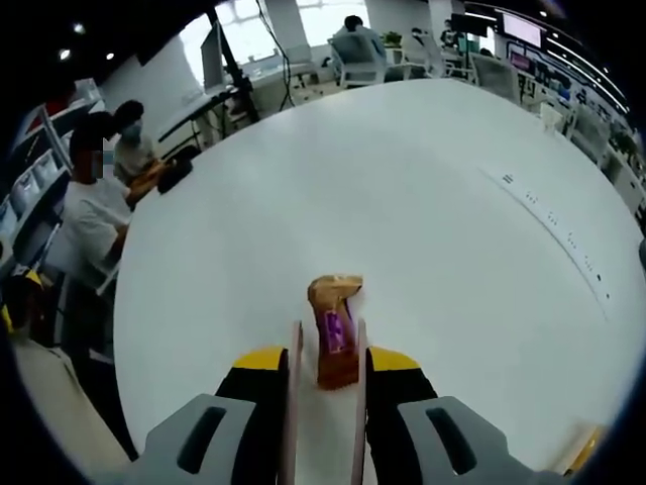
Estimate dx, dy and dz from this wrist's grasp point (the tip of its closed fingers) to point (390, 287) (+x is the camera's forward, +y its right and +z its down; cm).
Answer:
(3.2, 3.9, -2.7)

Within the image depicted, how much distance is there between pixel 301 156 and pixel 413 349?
28.3cm

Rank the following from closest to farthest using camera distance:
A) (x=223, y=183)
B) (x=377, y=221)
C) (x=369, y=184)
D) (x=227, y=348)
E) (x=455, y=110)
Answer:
(x=227, y=348) < (x=377, y=221) < (x=369, y=184) < (x=223, y=183) < (x=455, y=110)

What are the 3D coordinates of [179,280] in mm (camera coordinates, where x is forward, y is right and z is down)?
(208, -172, 35)

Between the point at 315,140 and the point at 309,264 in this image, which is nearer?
the point at 309,264

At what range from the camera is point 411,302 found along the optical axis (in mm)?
149

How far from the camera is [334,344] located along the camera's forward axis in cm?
12.1

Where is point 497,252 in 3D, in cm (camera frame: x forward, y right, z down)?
(15.2, 15.9, 0.1)

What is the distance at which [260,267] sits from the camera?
195 mm

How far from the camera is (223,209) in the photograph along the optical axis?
26.0 centimetres

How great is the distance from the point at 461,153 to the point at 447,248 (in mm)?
180

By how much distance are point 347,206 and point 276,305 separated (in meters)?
0.120

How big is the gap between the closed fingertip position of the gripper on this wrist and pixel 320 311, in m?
0.023

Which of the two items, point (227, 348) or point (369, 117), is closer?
point (227, 348)

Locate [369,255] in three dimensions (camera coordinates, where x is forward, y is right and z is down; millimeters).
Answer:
(179, 37, 4)

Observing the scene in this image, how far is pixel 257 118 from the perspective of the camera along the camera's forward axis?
26.95 inches

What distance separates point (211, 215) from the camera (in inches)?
10.21

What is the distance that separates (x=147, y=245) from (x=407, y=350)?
1.276 feet

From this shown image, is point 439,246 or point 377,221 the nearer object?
point 439,246

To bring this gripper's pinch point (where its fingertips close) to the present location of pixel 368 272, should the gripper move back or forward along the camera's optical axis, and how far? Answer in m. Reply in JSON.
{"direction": "forward", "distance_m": 0.043}

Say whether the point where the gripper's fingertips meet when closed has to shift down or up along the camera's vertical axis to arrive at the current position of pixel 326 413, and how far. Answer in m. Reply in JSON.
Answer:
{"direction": "down", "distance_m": 0.056}

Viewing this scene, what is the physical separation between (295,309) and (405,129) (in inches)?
12.56

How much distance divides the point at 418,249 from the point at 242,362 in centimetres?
15.7

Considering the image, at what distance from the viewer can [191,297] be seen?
190 millimetres

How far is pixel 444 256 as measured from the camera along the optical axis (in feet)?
0.538

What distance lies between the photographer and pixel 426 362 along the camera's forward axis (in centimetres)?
12.2

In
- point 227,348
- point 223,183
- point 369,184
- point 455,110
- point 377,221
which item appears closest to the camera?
point 227,348
